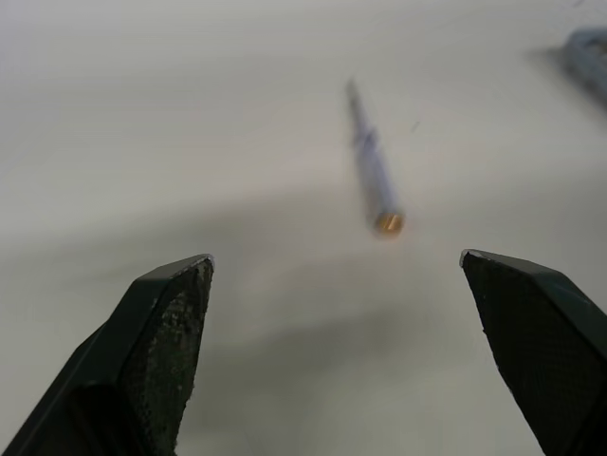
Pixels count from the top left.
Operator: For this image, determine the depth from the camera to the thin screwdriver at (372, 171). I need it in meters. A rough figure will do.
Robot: 0.20 meters
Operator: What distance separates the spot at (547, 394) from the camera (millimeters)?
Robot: 70 millimeters
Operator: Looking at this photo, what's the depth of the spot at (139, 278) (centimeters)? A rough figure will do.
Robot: 7 centimeters
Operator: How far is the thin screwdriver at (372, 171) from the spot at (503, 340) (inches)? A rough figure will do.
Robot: 5 inches
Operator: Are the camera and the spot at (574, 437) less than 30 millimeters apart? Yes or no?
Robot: No
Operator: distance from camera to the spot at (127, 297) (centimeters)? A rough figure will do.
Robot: 7 centimeters
